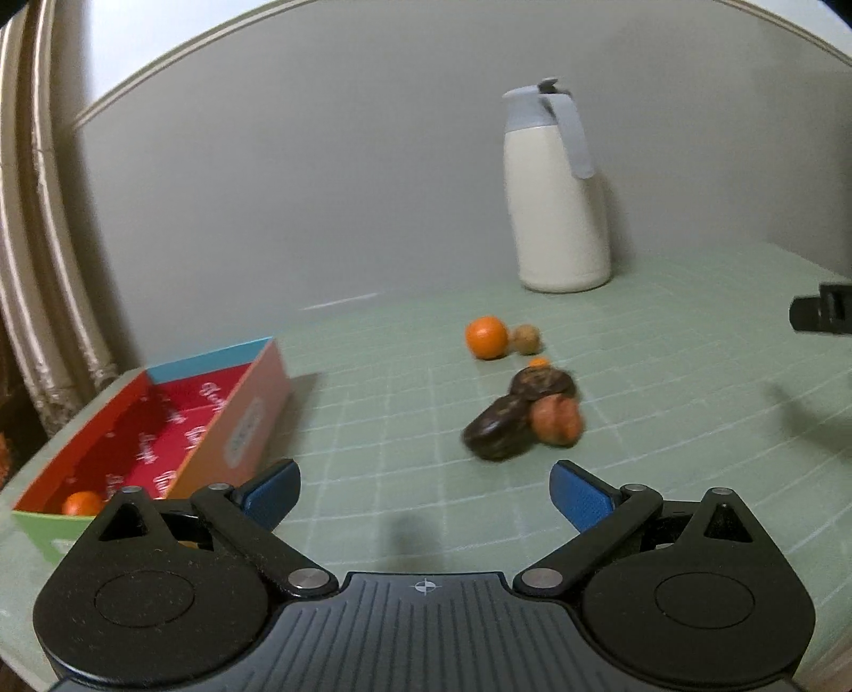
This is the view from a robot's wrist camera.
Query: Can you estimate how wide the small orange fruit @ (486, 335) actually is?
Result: 38 millimeters.
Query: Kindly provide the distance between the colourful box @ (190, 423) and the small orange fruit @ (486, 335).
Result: 304 millimeters.
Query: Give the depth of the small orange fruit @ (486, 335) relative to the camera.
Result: 349 millimeters.
